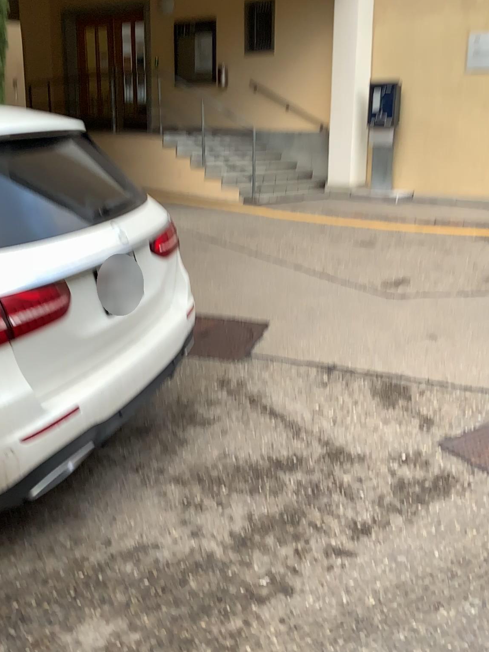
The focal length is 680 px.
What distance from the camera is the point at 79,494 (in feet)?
8.65

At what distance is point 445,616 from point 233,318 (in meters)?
2.66

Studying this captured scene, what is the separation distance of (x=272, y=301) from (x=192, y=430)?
1.72 meters

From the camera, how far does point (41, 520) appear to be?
2.47 metres

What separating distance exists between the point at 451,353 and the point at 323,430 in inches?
49.6

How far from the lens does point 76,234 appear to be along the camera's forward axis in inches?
90.4

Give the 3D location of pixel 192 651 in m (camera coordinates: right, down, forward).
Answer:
(-0.14, 0.87, 1.88)

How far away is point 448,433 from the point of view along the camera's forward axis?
308 centimetres

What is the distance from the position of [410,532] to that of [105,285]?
4.50 ft

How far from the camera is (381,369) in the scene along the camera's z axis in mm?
3772

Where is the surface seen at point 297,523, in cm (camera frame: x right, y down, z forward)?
(19, 70, 245)

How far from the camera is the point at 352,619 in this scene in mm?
2015

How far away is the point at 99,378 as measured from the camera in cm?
230

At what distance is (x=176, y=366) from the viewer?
359 cm

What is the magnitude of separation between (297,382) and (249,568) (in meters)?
1.47

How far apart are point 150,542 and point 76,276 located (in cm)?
93

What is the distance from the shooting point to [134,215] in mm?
2611

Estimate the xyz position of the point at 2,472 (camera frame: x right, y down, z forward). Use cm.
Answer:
(-68, 41, 196)
